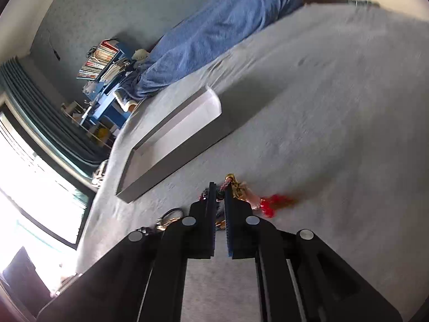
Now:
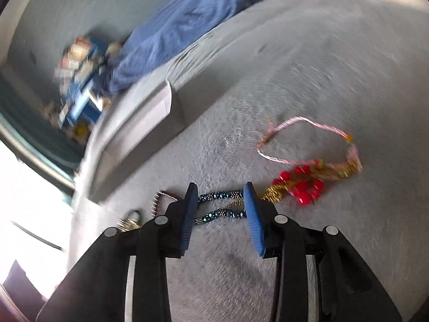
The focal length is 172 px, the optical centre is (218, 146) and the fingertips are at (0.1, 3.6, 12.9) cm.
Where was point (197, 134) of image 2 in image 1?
[249, 136]
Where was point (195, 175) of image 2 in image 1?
[251, 173]
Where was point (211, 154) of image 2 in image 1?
[266, 154]
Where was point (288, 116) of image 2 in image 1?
[335, 123]
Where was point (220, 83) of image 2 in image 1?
[267, 90]
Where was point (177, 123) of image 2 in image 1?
[227, 124]
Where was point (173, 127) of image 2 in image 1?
[223, 128]
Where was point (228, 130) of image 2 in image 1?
[281, 133]
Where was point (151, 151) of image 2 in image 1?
[197, 151]
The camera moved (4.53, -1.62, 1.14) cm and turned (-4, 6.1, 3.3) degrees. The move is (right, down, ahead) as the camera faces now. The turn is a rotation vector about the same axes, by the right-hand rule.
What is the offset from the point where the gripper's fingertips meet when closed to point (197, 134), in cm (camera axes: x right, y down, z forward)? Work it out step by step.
Same point in image 1: (249, 136)
Lens distortion: small
Without the rotation = (249, 136) rotated by (4, -6.1, -3.3) degrees = (230, 123)
Shift in x = 230 - 197 = 33 px
Pixels from centre = 230 - 218 = 12 px
Depth = (focal length × move right - pixels from centre × move ahead) / shift = (172 × 4.53 - 12 × 1.14) / 33 = (779.16 - 13.68) / 33 = 765.48 / 33 = 23.2 cm
Right of the camera = (x - centre x) × depth / focal length = (197 - 218) × 23.2 / 172 = -2.8 cm
Down from the camera = (y - centre y) × depth / focal length = (134 - 146) × 23.2 / 172 = -1.6 cm
From the fingertips = (right, down, depth) - fingertips = (-2.8, -1.6, 23.2) - (0.1, 3.6, 12.9) = (-2.9, -5.2, 10.3) cm
If I closed now, would that point be between the fingertips? no
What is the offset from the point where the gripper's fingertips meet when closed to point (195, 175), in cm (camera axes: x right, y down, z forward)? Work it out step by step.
Same point in image 1: (251, 173)
Lens distortion: small
Without the rotation = (251, 173) rotated by (4, -6.1, -3.3) degrees = (233, 159)
Shift in x = 233 - 195 = 38 px
Pixels from centre = 233 - 218 = 15 px
Depth = (focal length × move right - pixels from centre × move ahead) / shift = (172 × 4.53 - 15 × 1.14) / 38 = (779.16 - 17.1) / 38 = 762.06 / 38 = 20.1 cm
Right of the camera = (x - centre x) × depth / focal length = (195 - 218) × 20.1 / 172 = -2.7 cm
Down from the camera = (y - centre y) × depth / focal length = (175 - 146) × 20.1 / 172 = 3.4 cm
From the fingertips = (right, down, depth) - fingertips = (-2.7, 3.4, 20.1) - (0.1, 3.6, 12.9) = (-2.8, -0.2, 7.2) cm
If I closed now, would that point be between the fingertips? no
